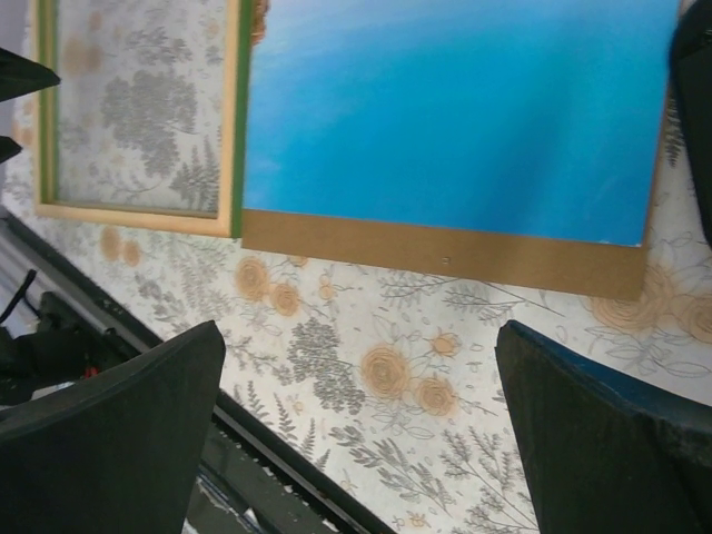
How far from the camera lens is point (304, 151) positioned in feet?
1.24

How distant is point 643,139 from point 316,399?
0.957 ft

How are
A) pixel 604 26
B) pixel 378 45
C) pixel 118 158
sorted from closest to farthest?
pixel 604 26, pixel 378 45, pixel 118 158

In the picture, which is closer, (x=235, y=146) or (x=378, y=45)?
(x=378, y=45)

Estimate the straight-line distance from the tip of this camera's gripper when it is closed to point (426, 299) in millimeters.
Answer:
193

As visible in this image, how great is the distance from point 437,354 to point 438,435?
0.06m

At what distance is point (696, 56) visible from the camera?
0.752ft

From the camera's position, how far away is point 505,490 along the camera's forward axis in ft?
1.03

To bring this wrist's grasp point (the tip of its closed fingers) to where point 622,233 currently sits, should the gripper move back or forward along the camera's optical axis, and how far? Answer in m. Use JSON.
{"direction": "forward", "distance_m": 0.115}

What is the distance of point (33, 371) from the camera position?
48.9 cm

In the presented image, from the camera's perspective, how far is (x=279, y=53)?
0.38 metres

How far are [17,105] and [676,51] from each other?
723 millimetres

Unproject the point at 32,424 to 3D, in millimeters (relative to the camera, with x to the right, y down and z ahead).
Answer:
(-48, 24, 72)

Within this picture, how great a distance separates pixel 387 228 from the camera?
1.128ft

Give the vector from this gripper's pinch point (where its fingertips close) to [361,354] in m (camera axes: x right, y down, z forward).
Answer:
(0.003, 0.047, 0.218)

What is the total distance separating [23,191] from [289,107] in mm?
459

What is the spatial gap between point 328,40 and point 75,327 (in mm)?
442

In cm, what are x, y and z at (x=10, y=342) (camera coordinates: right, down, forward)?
(-34.6, 7.5, 47.9)

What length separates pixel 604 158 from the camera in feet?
0.88

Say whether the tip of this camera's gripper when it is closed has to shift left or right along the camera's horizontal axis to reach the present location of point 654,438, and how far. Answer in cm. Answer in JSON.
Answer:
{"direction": "right", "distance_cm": 4.2}

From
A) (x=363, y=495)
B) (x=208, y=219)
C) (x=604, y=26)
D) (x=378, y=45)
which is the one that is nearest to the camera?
(x=604, y=26)

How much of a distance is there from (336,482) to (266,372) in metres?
0.11

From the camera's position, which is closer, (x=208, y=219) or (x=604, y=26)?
(x=604, y=26)

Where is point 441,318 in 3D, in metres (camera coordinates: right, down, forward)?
(0.059, 0.036, 0.331)

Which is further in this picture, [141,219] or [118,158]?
[118,158]

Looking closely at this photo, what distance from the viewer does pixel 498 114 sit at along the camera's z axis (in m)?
0.30

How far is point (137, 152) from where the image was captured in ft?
1.63
